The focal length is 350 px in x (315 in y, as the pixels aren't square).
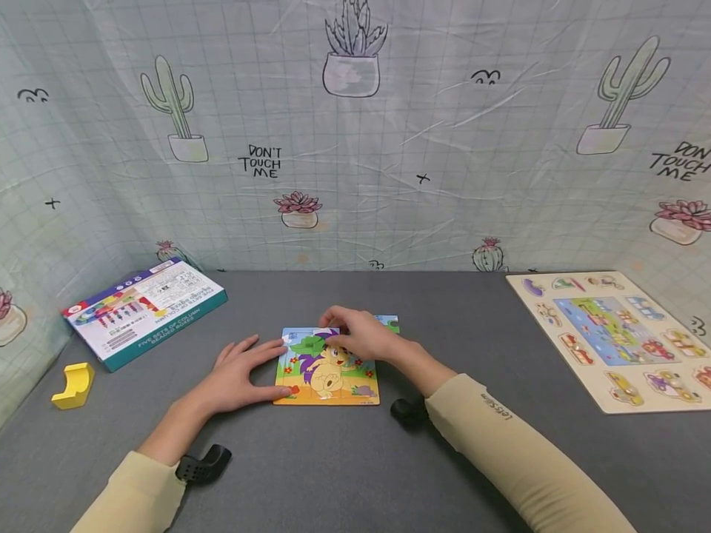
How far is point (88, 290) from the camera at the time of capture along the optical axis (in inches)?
24.18

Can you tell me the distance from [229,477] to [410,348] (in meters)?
0.276

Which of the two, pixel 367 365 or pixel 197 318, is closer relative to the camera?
pixel 367 365

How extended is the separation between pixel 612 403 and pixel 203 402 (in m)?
0.533

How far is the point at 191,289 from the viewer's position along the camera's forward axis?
60.9 centimetres

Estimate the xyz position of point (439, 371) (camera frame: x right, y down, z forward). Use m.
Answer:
(0.099, 0.139, 0.425)

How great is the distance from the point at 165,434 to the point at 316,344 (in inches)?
9.59

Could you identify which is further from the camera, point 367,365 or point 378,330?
point 367,365

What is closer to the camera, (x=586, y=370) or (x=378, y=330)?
(x=378, y=330)

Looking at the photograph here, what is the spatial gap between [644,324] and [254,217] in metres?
0.690

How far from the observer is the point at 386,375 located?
0.518 m

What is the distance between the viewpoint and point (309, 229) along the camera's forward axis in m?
0.648

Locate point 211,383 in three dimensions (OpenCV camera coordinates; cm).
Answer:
(-18.4, 16.5, 42.7)

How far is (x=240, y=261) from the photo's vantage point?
0.703 m

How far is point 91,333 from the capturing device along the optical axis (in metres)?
0.515

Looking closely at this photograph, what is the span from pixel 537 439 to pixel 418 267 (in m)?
0.419

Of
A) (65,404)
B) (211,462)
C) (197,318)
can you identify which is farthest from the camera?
(197,318)

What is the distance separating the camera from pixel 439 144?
558 millimetres

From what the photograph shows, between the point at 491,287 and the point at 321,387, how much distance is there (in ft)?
1.310

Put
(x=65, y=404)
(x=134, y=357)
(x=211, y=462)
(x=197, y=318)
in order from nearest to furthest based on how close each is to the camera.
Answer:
(x=211, y=462) → (x=65, y=404) → (x=134, y=357) → (x=197, y=318)

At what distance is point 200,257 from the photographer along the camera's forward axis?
0.690m

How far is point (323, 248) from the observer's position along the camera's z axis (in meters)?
0.678

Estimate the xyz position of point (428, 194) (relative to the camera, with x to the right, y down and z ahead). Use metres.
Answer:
(0.124, -0.137, 0.614)
